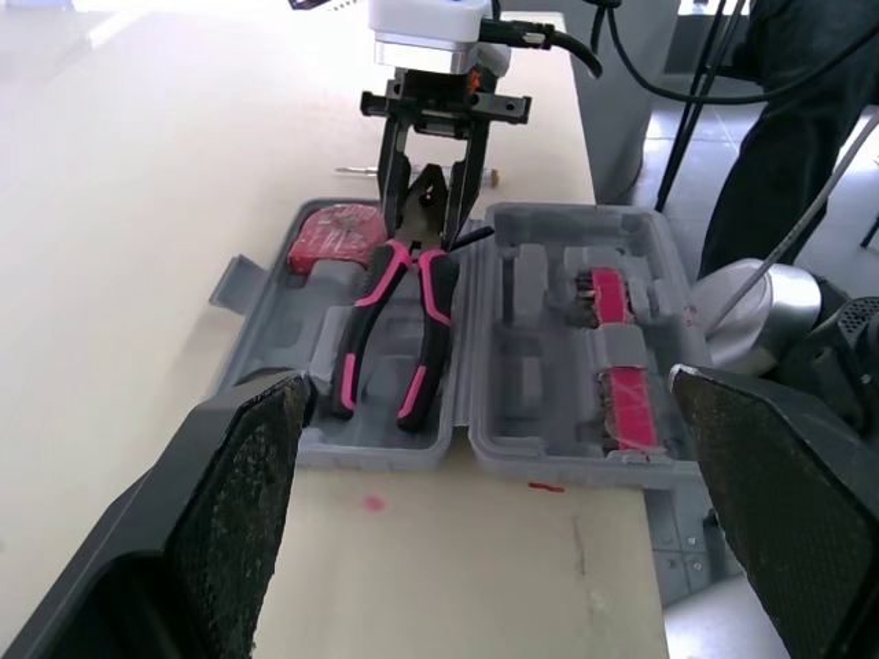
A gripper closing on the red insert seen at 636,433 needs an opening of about 1.7 centimetres.
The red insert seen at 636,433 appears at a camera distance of 23.0 centimetres.
